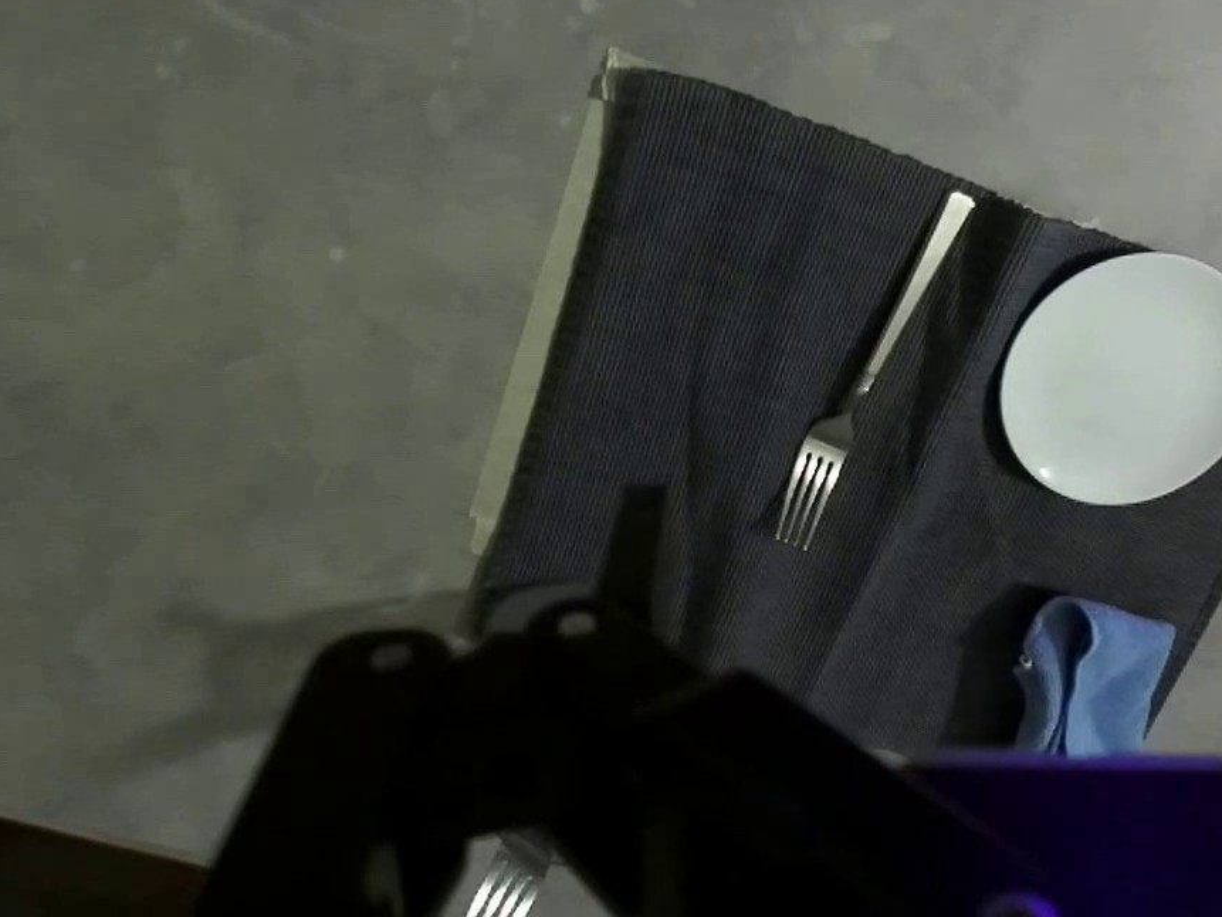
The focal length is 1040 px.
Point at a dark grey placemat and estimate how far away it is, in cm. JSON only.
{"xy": [758, 223], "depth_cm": 51.4}
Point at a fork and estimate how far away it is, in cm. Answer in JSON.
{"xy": [821, 457], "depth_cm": 55.9}
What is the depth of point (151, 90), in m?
0.473
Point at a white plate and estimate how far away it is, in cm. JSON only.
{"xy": [1137, 358], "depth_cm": 55.1}
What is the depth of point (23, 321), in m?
0.505
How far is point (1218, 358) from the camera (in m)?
0.554
